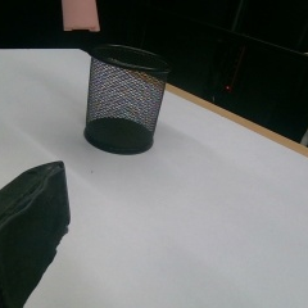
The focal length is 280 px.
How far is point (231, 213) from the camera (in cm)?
26.2
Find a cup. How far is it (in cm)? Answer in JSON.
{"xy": [125, 99], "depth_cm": 27.8}
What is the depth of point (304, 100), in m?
1.594
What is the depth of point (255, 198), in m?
0.294
